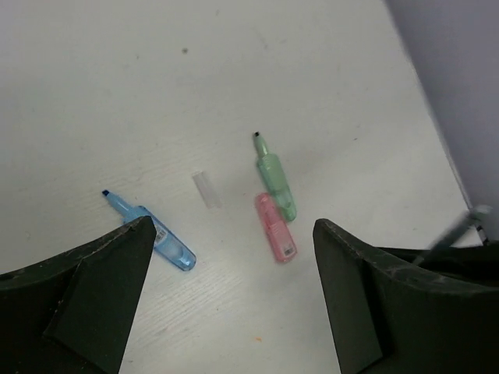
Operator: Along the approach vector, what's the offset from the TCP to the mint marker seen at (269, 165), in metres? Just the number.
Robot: 0.175
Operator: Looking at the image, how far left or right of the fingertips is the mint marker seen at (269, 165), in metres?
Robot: right: 0.035
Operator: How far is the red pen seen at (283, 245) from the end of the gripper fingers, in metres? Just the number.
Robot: 0.225
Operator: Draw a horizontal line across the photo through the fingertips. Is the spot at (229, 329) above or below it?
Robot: below
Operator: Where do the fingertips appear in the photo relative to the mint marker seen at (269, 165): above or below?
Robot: below
